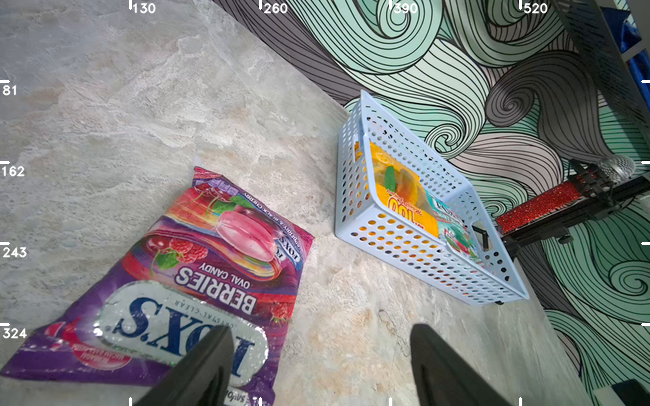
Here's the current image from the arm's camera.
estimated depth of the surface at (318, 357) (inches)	8
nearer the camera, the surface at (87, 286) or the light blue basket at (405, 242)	surface at (87, 286)
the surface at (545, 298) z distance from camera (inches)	27
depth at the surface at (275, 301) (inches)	7
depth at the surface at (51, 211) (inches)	6
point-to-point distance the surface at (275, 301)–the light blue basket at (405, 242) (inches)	7
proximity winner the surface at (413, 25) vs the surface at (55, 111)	surface at (55, 111)
